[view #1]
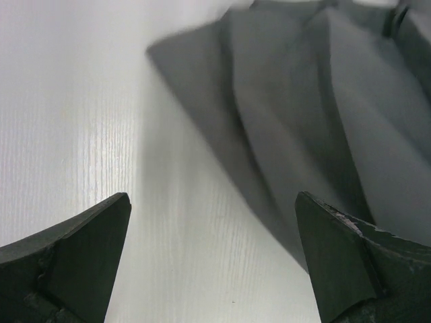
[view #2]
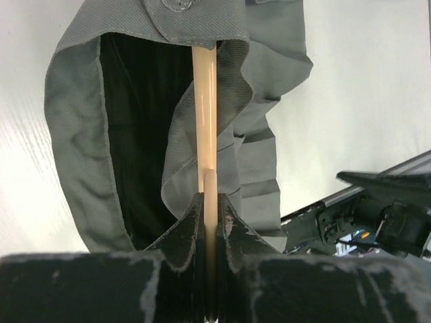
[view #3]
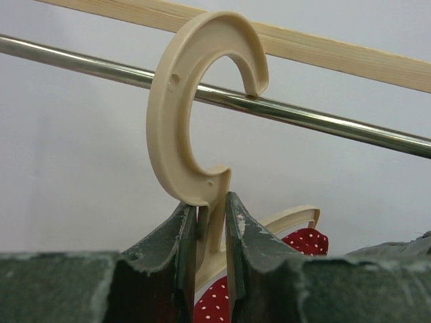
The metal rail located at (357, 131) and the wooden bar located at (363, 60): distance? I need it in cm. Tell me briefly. Roughly 3.5 centimetres.
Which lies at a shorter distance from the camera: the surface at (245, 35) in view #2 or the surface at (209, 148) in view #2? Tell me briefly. The surface at (245, 35) in view #2 is the nearer one.
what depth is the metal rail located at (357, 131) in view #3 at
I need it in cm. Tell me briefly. 15.2 centimetres, roughly.
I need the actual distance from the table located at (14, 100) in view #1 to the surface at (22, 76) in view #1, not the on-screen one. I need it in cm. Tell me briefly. ~2.1 centimetres
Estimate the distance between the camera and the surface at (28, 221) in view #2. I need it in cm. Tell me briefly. Looks like 37.4 centimetres.
